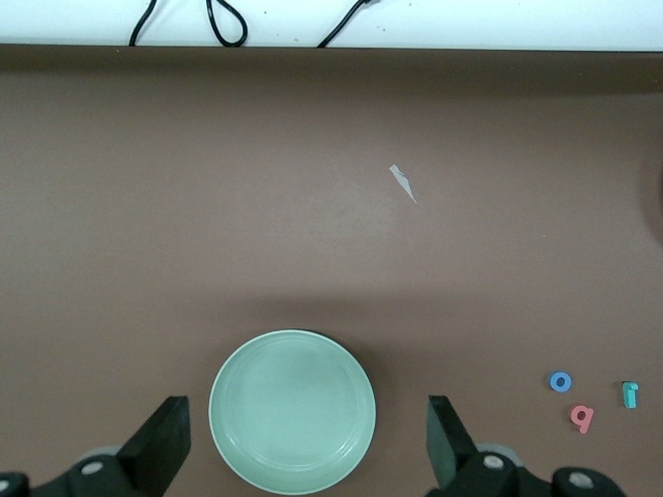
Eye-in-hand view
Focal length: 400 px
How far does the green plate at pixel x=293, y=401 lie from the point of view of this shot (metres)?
0.494 metres

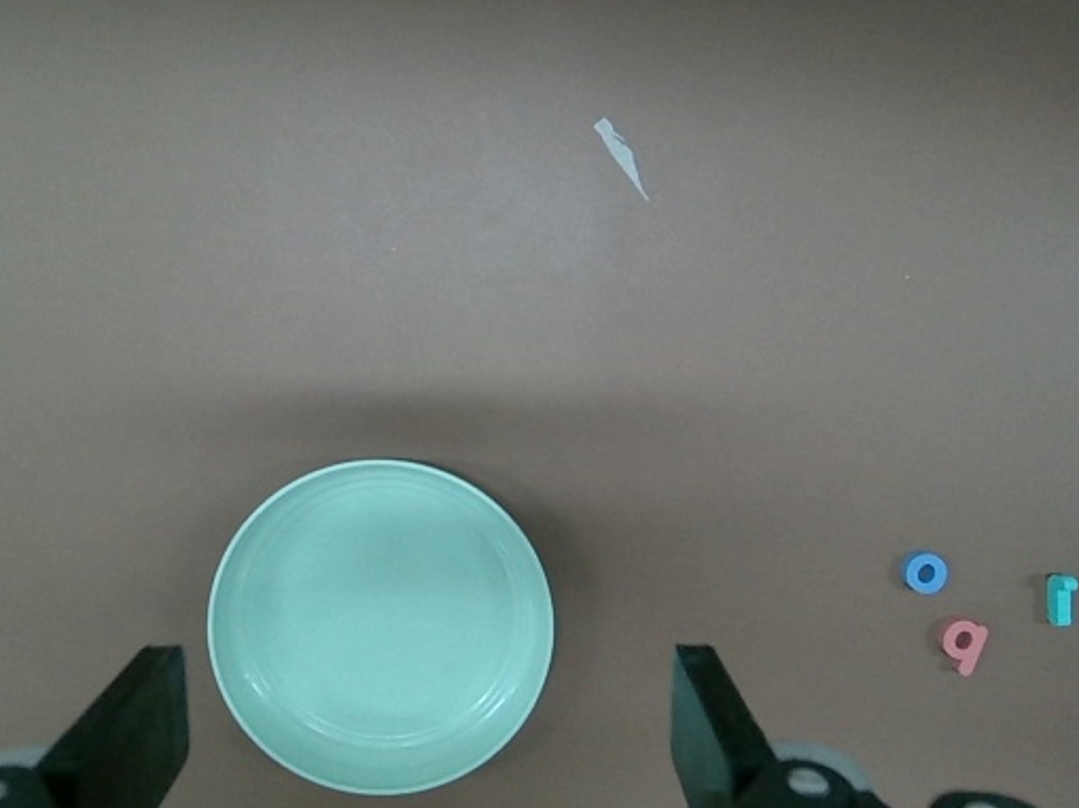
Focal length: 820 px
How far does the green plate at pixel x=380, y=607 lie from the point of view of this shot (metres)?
0.491 metres

